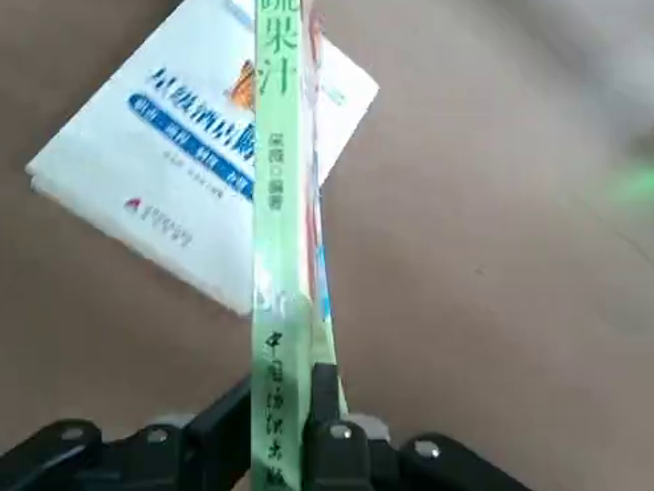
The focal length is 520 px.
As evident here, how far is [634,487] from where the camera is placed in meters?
0.601

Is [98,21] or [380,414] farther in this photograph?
[380,414]

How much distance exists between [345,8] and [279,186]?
46.1 centimetres

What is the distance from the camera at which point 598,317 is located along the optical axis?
2.063 ft

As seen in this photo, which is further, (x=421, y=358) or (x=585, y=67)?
(x=585, y=67)

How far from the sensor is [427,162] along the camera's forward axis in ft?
1.767

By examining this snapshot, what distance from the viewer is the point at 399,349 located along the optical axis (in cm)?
47.7

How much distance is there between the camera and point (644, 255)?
702 millimetres

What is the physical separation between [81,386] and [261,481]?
27.9cm

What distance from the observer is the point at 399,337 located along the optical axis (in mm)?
480

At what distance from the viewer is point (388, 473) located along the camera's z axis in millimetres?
104

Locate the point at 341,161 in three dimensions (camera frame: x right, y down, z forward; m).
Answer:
(0.014, -0.080, 0.485)

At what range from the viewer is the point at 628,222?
699 millimetres

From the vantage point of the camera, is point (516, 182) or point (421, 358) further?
point (516, 182)

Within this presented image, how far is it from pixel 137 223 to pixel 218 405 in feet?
0.821

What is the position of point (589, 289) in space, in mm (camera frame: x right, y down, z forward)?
(318, 54, 629)

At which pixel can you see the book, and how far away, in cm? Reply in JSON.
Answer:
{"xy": [284, 163], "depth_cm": 12.6}

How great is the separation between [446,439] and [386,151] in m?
0.429
